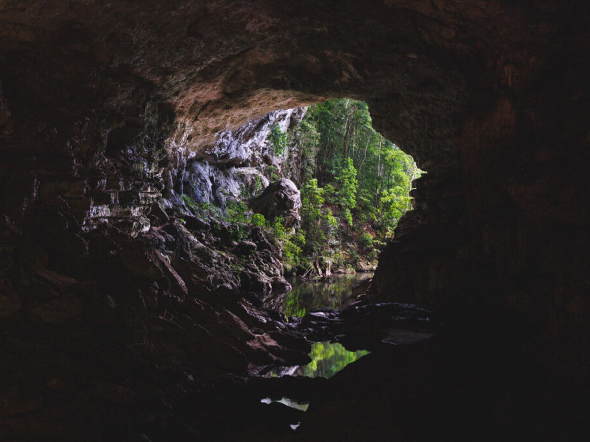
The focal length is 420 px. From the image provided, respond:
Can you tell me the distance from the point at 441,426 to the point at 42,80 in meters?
8.22

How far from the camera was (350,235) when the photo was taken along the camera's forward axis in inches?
1187

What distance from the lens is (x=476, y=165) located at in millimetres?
9466

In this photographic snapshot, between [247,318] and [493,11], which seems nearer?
[493,11]

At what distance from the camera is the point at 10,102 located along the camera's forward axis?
661 centimetres

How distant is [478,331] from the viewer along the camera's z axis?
31.6ft

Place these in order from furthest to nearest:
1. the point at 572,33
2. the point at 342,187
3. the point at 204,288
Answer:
the point at 342,187 → the point at 204,288 → the point at 572,33

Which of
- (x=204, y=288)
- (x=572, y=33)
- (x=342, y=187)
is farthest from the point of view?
(x=342, y=187)

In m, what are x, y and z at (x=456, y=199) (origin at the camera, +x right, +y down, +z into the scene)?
(4.46, -0.59, 11.68)

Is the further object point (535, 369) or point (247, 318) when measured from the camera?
point (247, 318)

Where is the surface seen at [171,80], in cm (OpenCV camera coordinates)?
(-270, -308, 905)

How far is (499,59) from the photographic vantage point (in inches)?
298

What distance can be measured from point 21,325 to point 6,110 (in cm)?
328

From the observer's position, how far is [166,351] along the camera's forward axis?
729 centimetres

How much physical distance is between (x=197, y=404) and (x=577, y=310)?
5.90 m

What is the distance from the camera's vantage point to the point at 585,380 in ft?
19.7

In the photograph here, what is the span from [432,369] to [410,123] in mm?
6289

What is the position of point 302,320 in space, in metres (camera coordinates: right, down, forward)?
(0.22, 2.92, 12.22)

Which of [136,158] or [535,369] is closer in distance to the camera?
[535,369]

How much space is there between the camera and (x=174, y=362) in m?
7.15

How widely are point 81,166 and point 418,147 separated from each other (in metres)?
8.64

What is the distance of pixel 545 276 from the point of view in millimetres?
7301

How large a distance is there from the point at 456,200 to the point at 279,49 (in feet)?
20.8
